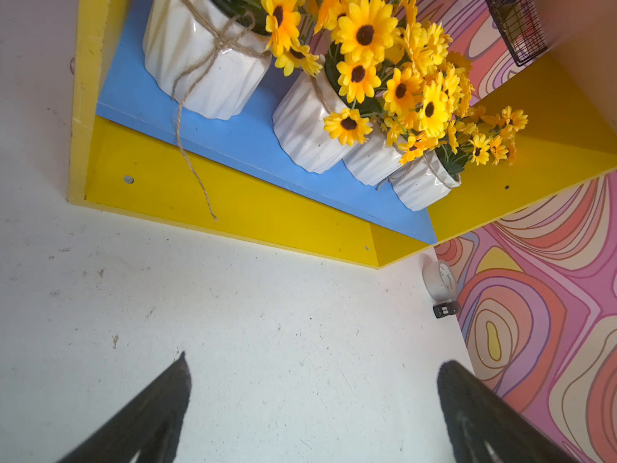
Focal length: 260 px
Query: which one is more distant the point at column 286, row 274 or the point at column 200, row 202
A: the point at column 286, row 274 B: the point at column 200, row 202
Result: A
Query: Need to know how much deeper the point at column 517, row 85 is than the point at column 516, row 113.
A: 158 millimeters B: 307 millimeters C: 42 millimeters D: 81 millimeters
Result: D
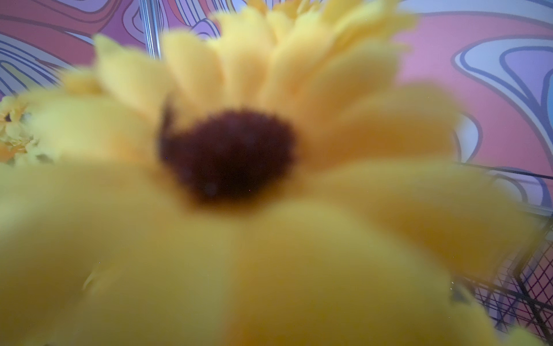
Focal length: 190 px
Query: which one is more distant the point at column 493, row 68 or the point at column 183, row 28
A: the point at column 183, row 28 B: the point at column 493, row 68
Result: A
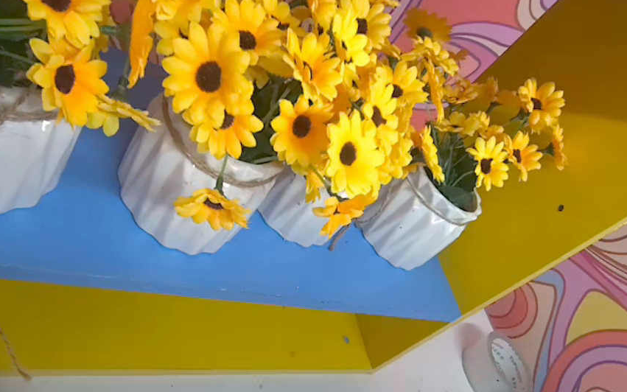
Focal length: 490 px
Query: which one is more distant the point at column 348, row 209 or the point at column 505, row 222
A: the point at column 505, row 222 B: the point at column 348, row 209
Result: A
